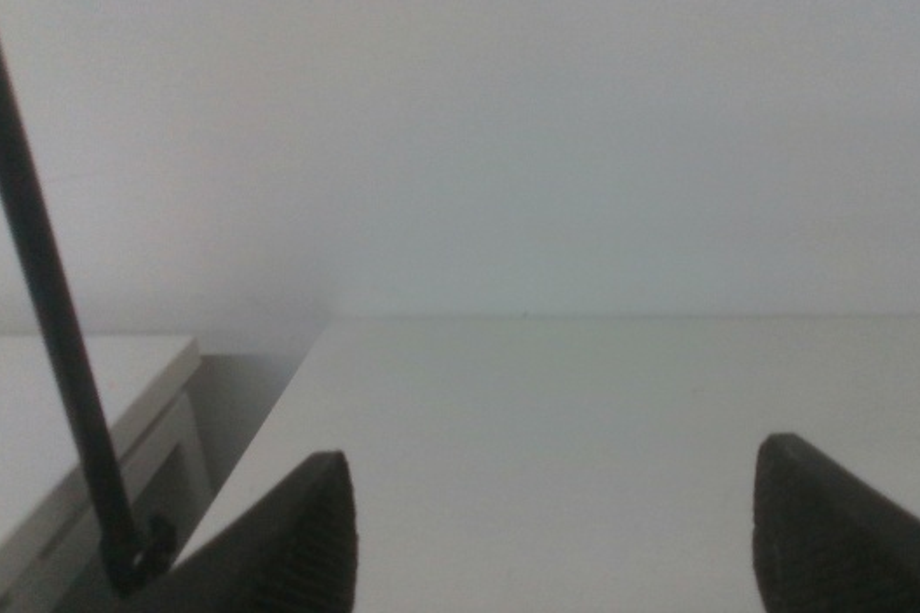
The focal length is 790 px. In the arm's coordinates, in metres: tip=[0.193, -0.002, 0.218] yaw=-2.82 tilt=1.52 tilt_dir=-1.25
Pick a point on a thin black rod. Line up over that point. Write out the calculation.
Thin black rod: pixel (4, 133)
Spot straight below the gripper: below the image
Offset right in the image: about -0.258 m
Offset up in the image: about 0.284 m
Image right, in the arm's axes = (cos(yaw), sin(yaw)) = (cos(-2.82), sin(-2.82)) = (-0.949, -0.316)
Image up, in the arm's axes = (-sin(yaw), cos(yaw)) = (0.316, -0.949)
Move = offset right * image right + offset up * image up = -0.258 * (-0.949, -0.316) + 0.284 * (0.316, -0.949) = (0.335, -0.188) m
Goal = tip + move = (0.193, -0.002) + (0.335, -0.188) = (0.528, -0.190) m
Distance to move = sqrt(0.335^2 + (-0.188)^2) = 0.384 m
Lined up already (within 0.02 m)? 0.384 >= 0.02, so no
